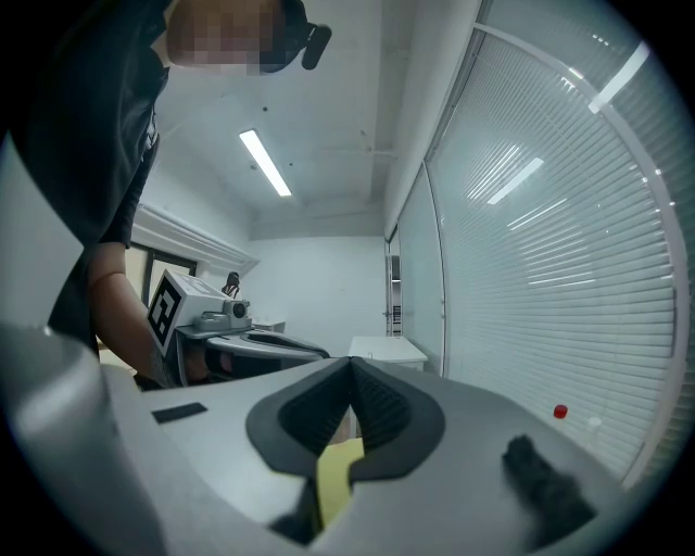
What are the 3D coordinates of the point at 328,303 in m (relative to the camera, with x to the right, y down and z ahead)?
(-0.439, 0.511, 3.125)

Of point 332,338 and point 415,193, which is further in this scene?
point 332,338

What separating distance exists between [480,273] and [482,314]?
0.661 feet

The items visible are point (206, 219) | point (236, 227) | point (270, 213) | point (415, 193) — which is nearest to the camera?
point (415, 193)

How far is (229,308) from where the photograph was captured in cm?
15.9

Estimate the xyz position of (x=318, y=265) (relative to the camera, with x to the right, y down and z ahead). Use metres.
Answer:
(-0.655, -0.237, 3.256)

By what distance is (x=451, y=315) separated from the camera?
943 mm

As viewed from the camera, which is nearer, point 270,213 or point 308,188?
point 308,188

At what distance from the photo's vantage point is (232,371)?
0.11 m

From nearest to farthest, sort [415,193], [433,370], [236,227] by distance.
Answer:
[433,370], [415,193], [236,227]

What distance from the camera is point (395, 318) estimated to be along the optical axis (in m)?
2.96

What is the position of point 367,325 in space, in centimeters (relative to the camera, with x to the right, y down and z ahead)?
(31.3, 91.5, 303.0)

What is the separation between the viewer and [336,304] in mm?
3117

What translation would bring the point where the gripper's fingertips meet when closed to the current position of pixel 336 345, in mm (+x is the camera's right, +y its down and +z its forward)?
(-282, 1268, 2889)

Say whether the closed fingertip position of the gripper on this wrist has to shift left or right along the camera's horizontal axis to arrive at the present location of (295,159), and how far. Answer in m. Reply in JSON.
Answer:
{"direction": "left", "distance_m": 0.898}

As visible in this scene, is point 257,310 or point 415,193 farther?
point 257,310

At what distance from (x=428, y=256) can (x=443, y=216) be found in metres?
0.38

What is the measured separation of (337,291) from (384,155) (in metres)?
2.58

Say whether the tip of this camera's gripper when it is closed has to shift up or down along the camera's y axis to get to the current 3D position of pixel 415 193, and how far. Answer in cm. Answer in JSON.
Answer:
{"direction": "up", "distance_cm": 92.9}

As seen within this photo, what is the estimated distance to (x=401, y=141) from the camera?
69.15 inches

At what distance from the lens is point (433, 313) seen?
117.6cm

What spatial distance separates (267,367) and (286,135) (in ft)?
9.31

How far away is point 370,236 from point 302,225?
4.950 feet

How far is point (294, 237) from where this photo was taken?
3380 mm

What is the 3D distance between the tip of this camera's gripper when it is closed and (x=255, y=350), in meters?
0.07

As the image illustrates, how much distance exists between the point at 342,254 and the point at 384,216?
47.34 inches

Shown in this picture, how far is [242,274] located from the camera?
3291 mm
